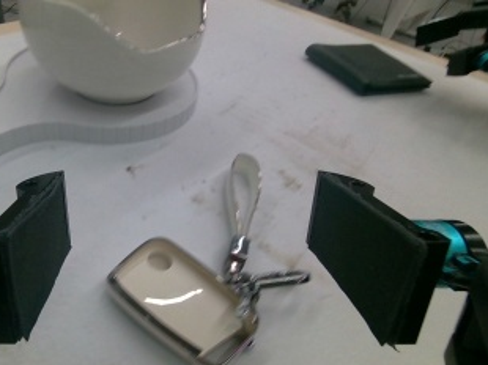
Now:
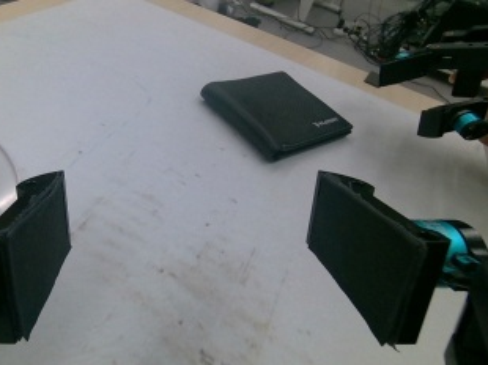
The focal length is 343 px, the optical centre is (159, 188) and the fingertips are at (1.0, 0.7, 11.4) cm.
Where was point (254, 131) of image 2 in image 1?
[349, 74]
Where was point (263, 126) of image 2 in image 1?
[357, 70]
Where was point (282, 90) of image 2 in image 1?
[372, 54]
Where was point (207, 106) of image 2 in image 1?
[310, 61]
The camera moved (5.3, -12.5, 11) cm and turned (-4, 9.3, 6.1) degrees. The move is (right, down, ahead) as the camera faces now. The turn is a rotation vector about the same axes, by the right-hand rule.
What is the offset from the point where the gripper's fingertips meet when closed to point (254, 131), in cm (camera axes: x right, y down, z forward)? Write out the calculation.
In image 1: (349, 74)
Lens distortion: small
With the camera's turn undone = (349, 74) rotated by (4, -9.3, -6.1) degrees = (272, 40)
Disparity in y = 40 - 131 = -91 px
Pixels from centre = 40 - 188 = -148 px
Depth = (focal length · move down - pixels from centre · move ahead) / disparity = (343 · (-12.5) - (-148) · 11) / (-91) = (-4287.5 - (-1628)) / (-91) = -2659.5 / (-91) = 29.2 cm
Right of the camera = (x - centre x) · depth / focal length = (254 - 159) · 29.2 / 343 = 8.1 cm
Down from the camera = (y - centre y) · depth / focal length = (131 - 188) · 29.2 / 343 = -4.9 cm
Offset = (right, down, depth) - fingertips = (8.1, -4.9, 29.2) - (1.0, 0.7, 11.4) = (7.1, -5.6, 17.8) cm
Between the fingers? no
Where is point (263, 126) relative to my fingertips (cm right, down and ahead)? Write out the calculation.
In image 1: (357, 70)
Lens distortion: small
With the camera's turn undone = (357, 70) rotated by (4, -9.3, -6.1) degrees = (279, 35)
Disparity in y = 35 - 126 = -91 px
Pixels from centre = 35 - 188 = -153 px
Depth = (focal length · move down - pixels from centre · move ahead) / disparity = (343 · (-12.5) - (-153) · 11) / (-91) = (-4287.5 - (-1683)) / (-91) = -2604.5 / (-91) = 28.6 cm
Right of the camera = (x - centre x) · depth / focal length = (263 - 159) · 28.6 / 343 = 8.7 cm
Down from the camera = (y - centre y) · depth / focal length = (126 - 188) · 28.6 / 343 = -5.2 cm
Offset = (right, down, depth) - fingertips = (8.7, -5.2, 28.6) - (1.0, 0.7, 11.4) = (7.7, -5.9, 17.2) cm
Between the fingers? no
